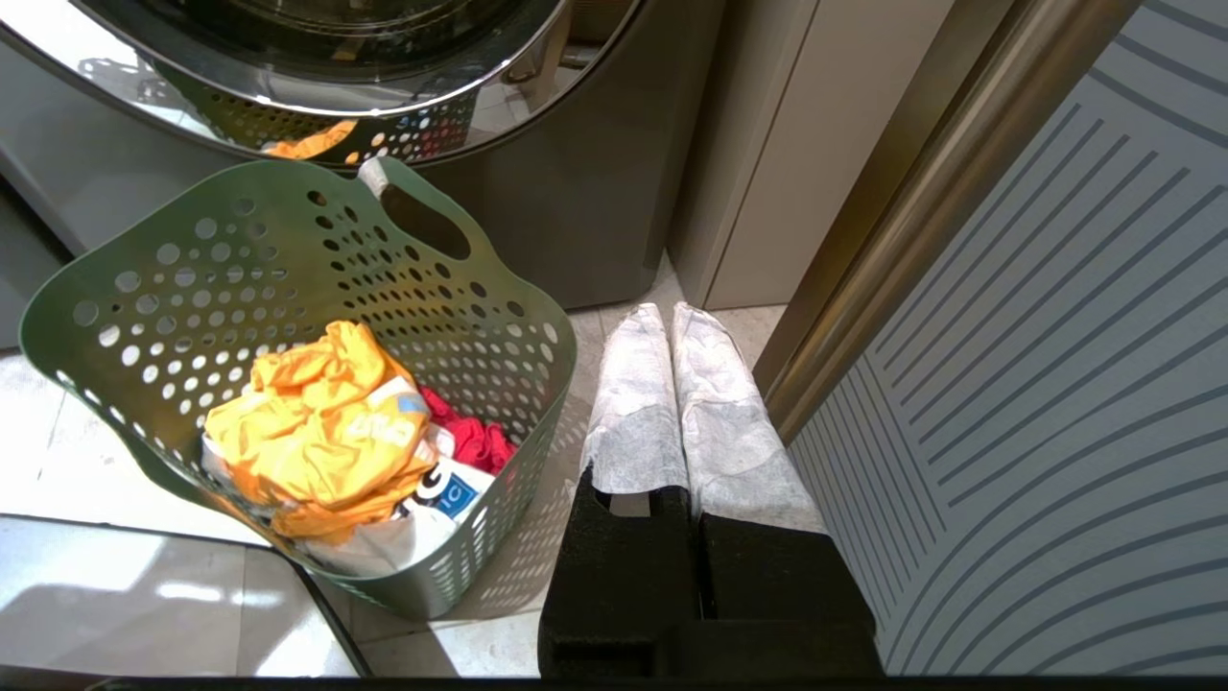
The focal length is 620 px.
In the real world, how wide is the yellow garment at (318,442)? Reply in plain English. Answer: The span of the yellow garment at (318,442) from edge to edge is 200 mm.
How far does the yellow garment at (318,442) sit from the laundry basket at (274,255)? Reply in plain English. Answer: The distance of the laundry basket at (274,255) from the yellow garment at (318,442) is about 199 mm.
